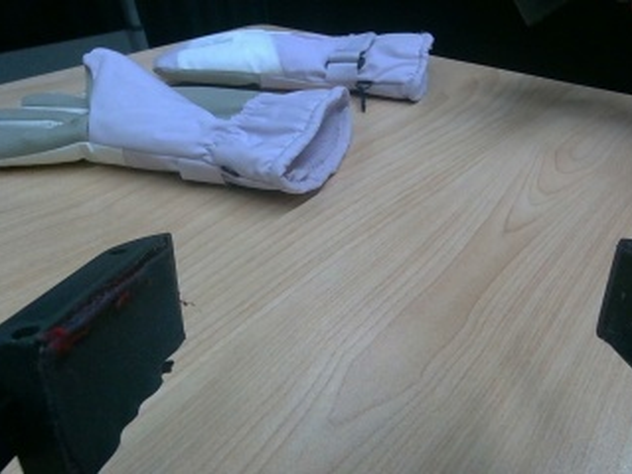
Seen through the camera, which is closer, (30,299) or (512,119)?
(30,299)

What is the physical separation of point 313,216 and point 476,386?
0.119 metres

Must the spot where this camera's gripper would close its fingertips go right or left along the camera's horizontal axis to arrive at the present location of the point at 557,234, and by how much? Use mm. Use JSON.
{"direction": "right", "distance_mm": 101}

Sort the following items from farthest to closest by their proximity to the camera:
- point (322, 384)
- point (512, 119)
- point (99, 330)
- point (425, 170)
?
1. point (512, 119)
2. point (425, 170)
3. point (322, 384)
4. point (99, 330)

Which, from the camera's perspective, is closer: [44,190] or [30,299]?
[30,299]

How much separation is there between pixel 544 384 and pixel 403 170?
0.152 m

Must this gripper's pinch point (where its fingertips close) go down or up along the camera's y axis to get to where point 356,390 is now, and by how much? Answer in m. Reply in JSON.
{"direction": "down", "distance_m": 0.044}

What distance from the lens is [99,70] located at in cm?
28.8

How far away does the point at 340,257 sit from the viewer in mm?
198

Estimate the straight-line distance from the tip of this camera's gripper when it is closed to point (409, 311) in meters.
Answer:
0.065

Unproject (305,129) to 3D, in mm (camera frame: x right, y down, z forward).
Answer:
(-5, -60, 239)

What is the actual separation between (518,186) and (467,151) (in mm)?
50

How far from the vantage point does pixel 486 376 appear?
0.143m

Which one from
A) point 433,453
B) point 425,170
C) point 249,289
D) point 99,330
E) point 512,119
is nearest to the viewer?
point 99,330

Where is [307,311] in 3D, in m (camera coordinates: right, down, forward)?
(-0.003, 0.030, 0.174)

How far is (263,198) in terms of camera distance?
242 mm

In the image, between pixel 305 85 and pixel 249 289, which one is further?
pixel 305 85

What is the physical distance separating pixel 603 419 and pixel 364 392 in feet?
0.250

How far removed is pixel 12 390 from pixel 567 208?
9.42 inches

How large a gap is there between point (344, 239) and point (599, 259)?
11.8cm

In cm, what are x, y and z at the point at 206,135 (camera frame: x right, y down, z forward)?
(-6.0, -5.6, 24.2)

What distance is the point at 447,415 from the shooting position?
133 millimetres

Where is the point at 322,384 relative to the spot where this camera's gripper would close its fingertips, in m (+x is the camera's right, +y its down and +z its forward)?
(-0.016, 0.043, 0.034)

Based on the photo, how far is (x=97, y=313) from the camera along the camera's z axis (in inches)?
2.64

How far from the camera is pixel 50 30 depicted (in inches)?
53.36

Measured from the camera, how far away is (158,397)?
0.147 m

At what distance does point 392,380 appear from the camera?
14.5 cm
